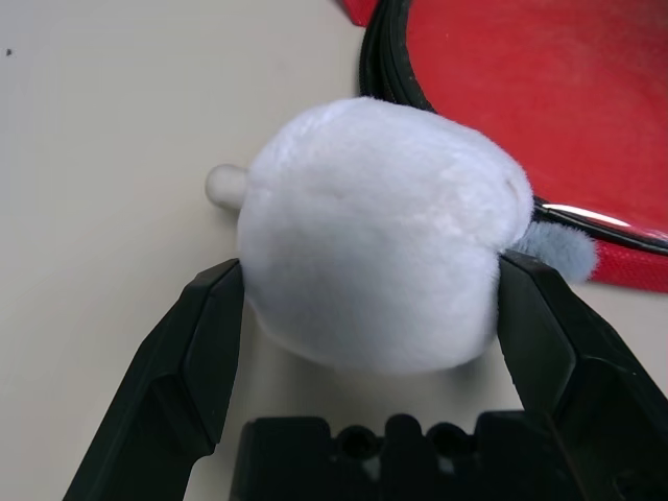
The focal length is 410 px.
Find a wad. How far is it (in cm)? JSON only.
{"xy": [376, 229], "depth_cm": 9.8}
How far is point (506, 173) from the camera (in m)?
0.103
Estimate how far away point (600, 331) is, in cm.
7.6
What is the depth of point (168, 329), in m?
0.083
